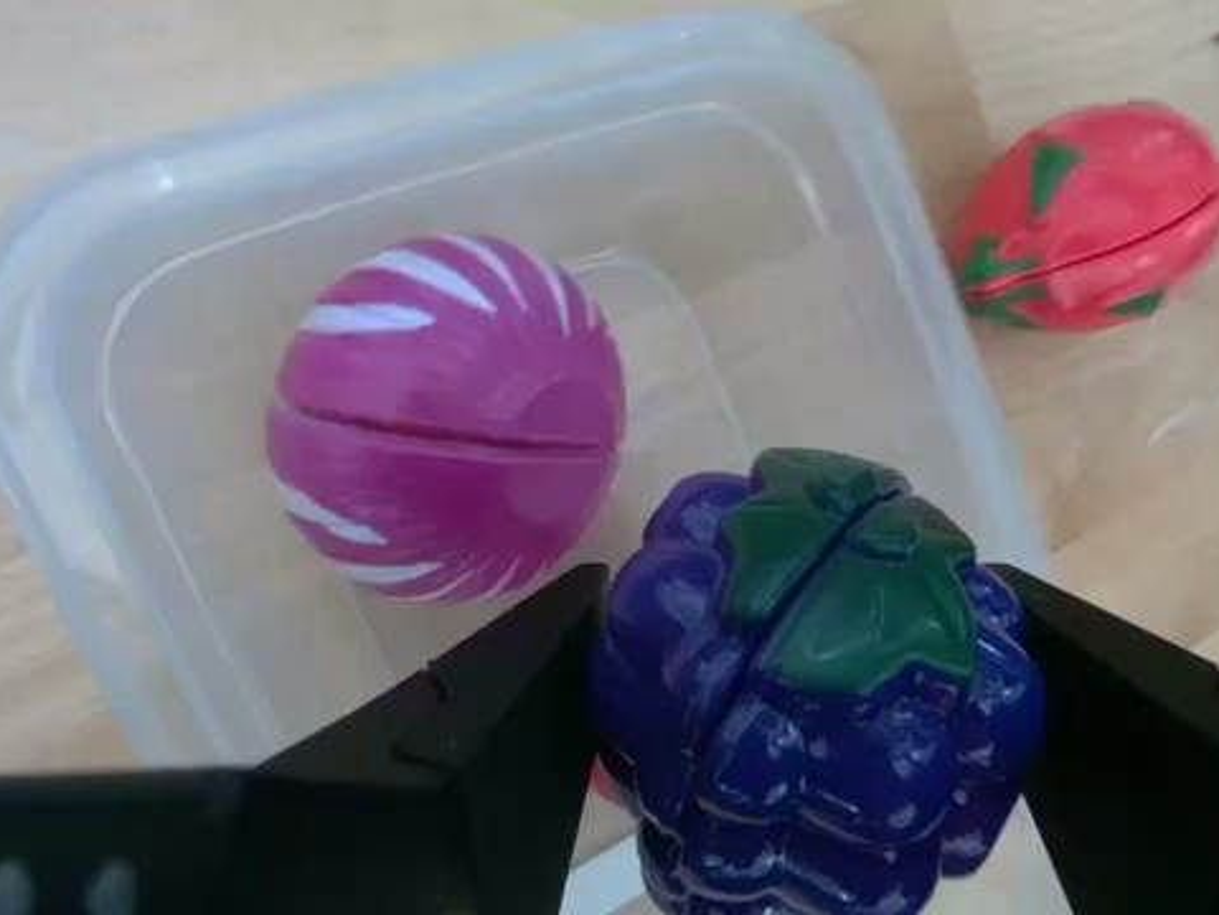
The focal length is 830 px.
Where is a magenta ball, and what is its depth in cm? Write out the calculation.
Location: (445, 420)
Endpoints: (445, 237), (445, 601)
Size in pixels = 601 - 237 = 364 px
Actual size ≈ 5.1 cm
Distance from the camera = focal length * actual size / size in pixels = 830 * 5.1 / 364 = 11.6 cm
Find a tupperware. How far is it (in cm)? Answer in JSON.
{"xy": [115, 283], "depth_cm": 13.3}
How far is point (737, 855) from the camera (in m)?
0.072
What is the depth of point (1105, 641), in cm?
8.0
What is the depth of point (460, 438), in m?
0.109
